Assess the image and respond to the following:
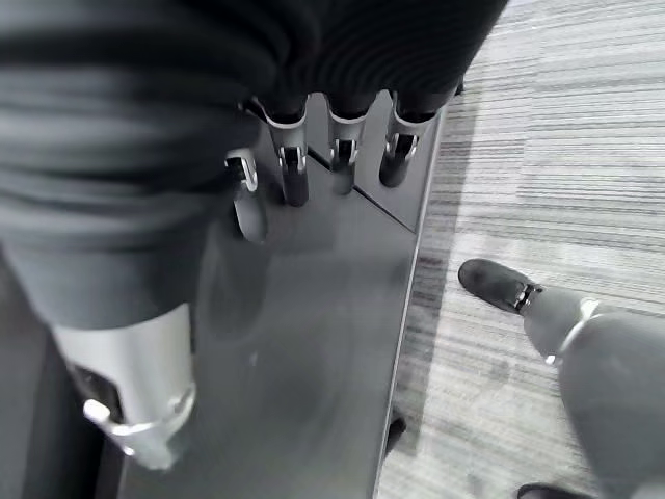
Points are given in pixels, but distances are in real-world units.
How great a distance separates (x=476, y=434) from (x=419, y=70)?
61.7cm

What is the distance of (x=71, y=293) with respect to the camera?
0.193ft

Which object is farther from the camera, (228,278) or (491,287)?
(491,287)

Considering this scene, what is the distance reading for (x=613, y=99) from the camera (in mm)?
498

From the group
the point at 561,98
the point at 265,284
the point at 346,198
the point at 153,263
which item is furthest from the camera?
the point at 561,98

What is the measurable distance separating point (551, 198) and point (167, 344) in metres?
0.623

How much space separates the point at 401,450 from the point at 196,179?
2.202 feet

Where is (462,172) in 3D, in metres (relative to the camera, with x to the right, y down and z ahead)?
(0.266, -0.170, 0.601)

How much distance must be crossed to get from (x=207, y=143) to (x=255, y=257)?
10.9 centimetres

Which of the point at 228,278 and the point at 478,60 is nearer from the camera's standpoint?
the point at 228,278

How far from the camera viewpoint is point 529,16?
571mm

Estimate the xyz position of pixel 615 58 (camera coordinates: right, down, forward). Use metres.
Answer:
(0.462, -0.320, 0.501)

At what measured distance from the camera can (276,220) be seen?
0.175 m

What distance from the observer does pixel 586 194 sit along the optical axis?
504 millimetres

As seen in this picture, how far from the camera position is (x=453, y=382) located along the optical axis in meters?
0.571

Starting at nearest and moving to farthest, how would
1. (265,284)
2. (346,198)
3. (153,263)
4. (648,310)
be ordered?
(153,263)
(265,284)
(346,198)
(648,310)

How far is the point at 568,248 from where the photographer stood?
1.667 ft

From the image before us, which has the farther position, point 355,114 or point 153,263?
point 355,114

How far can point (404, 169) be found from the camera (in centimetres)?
15.3

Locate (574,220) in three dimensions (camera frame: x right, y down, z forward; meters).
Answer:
(0.396, -0.069, 0.509)

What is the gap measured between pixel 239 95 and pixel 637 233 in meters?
0.624

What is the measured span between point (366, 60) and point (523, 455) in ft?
2.080

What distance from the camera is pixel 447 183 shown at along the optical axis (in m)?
0.613
